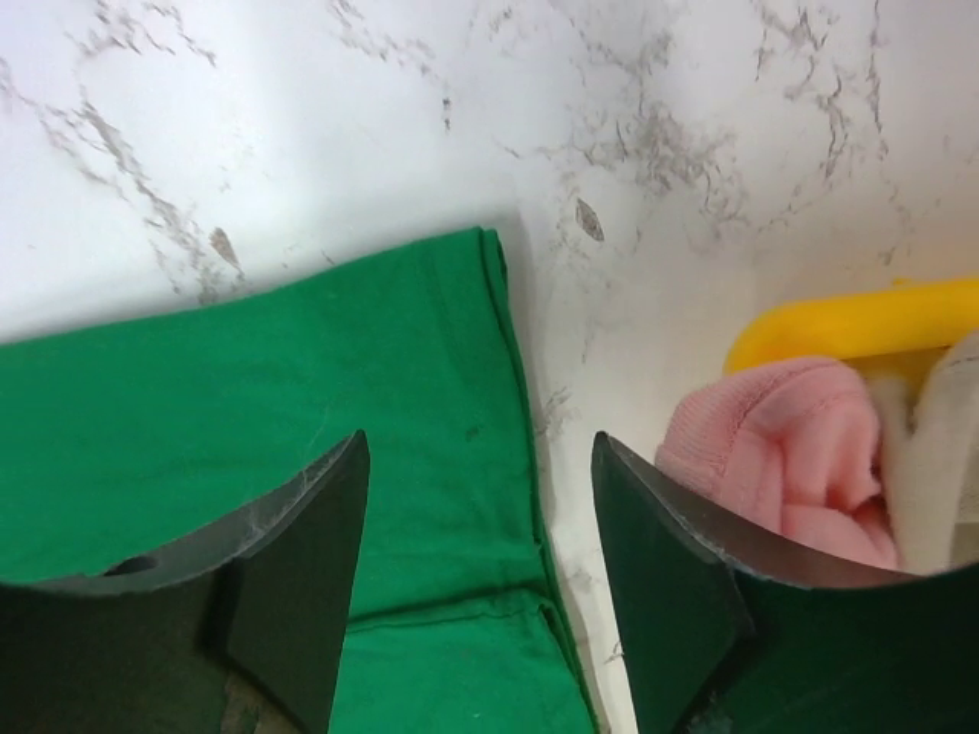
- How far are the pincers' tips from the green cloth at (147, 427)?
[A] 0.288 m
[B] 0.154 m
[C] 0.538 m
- B
